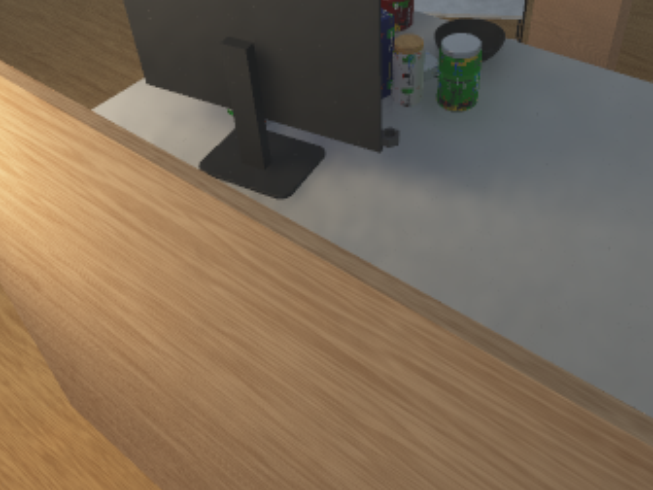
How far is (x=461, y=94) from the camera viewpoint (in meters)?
1.459

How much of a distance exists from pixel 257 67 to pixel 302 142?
235 millimetres

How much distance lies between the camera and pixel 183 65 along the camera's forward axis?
1.342m

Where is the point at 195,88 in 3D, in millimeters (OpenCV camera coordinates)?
(-259, -309, 1371)

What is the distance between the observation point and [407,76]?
1462mm

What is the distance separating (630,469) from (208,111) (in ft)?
4.105

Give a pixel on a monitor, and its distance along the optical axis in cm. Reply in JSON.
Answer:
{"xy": [257, 45], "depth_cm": 121.1}

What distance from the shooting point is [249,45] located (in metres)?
1.202

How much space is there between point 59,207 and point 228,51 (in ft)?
1.389

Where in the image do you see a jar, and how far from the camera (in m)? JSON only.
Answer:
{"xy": [459, 72], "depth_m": 1.422}

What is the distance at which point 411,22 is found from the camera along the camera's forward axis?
174.2 centimetres

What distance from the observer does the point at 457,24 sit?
1667 millimetres

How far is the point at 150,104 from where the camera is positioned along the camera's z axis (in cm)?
159.4

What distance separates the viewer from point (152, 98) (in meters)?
1.611

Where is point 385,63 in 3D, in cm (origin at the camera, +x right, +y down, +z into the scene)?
(12.6, -38.8, 148.9)

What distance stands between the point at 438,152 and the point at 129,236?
73.7 cm
